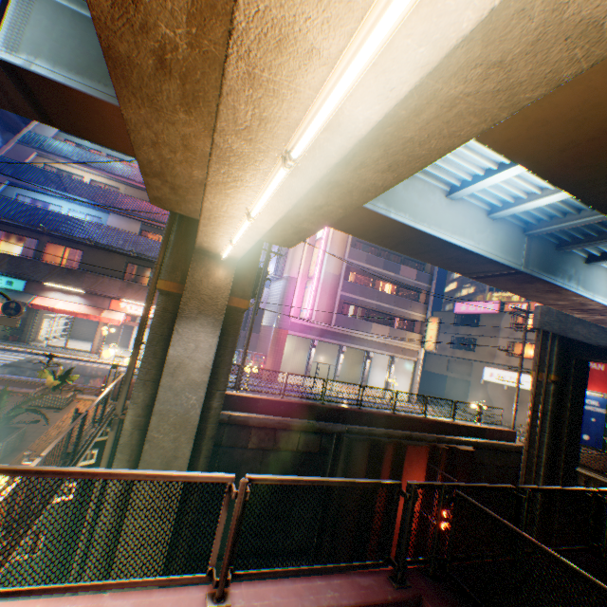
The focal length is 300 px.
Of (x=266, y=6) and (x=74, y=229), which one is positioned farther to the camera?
(x=74, y=229)

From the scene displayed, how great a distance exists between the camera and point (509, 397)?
3138 centimetres

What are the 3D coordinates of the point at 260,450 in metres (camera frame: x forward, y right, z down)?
(13.98, -1.99, 6.75)

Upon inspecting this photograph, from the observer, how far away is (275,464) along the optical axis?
14.2 meters

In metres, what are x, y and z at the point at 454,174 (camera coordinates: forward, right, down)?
(8.48, 4.23, -3.59)

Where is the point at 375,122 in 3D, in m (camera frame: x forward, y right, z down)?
(3.02, 0.71, -1.80)

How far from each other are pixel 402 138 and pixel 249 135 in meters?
2.01

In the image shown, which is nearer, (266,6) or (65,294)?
(266,6)

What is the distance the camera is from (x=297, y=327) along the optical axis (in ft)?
85.8

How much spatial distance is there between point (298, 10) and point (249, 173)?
99.3 inches

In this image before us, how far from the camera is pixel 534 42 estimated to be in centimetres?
258

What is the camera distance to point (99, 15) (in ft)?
10.5

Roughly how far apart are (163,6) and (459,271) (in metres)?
11.5

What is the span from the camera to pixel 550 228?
9.47m

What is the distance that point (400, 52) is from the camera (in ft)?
7.45

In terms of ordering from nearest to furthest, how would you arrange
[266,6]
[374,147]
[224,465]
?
[266,6]
[374,147]
[224,465]

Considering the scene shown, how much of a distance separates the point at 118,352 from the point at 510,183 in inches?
1046

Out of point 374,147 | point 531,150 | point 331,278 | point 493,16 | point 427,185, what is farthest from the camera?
point 331,278

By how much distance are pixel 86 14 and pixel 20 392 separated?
1156cm

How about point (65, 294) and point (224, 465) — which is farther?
point (65, 294)

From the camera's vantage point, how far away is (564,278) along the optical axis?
11031 mm

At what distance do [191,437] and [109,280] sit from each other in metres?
14.9

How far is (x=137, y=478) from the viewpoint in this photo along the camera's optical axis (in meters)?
3.27
